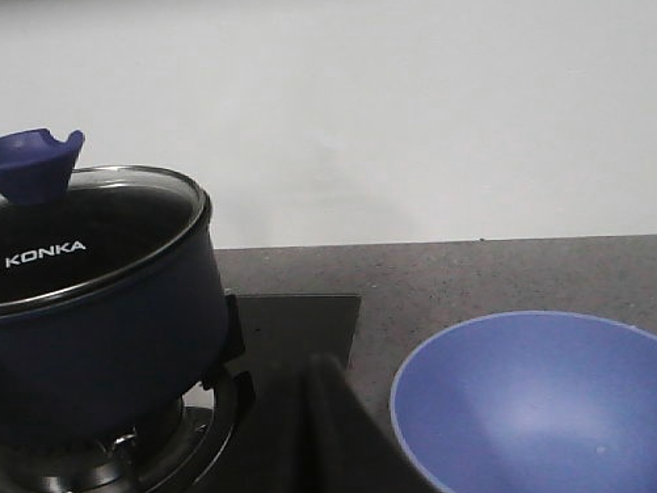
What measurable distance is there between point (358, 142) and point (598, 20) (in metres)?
0.217

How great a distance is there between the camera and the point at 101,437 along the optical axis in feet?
1.071

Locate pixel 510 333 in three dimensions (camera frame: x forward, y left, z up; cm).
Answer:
(36.9, -10.3, -4.9)

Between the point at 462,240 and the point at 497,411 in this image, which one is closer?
the point at 497,411

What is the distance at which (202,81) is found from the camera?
0.579 m

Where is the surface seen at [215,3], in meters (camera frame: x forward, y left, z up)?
(0.547, 0.097, 0.209)

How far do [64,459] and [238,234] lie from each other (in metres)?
0.326

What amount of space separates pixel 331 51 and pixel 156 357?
333 millimetres

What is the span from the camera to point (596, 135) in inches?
22.05

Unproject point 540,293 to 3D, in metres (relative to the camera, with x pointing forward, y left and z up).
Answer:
(0.522, -0.170, -0.037)

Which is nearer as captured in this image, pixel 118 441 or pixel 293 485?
pixel 293 485

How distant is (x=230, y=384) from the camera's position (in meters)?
0.443

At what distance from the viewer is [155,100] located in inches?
23.36

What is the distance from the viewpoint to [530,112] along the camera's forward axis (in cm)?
55.7

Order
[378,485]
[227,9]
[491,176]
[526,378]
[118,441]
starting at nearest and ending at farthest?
[378,485] → [118,441] → [526,378] → [227,9] → [491,176]

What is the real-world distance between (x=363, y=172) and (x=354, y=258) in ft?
0.268

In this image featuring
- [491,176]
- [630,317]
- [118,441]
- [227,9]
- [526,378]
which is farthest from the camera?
[491,176]

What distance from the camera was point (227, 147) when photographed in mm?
605

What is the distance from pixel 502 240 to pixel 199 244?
352mm

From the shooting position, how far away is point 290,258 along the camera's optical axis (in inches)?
24.46

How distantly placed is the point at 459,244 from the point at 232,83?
0.845 feet

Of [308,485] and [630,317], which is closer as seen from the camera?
[308,485]

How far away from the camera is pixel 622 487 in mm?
324
